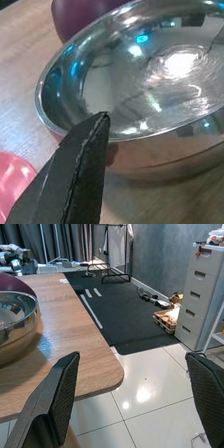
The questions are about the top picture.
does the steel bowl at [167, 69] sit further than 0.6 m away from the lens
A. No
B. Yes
A.

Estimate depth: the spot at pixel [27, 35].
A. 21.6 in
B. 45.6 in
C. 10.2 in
A.

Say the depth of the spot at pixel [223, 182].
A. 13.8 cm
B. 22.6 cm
B.

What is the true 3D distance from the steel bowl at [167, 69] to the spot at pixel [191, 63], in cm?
1.8 cm

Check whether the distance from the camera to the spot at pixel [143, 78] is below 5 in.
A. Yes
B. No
B.

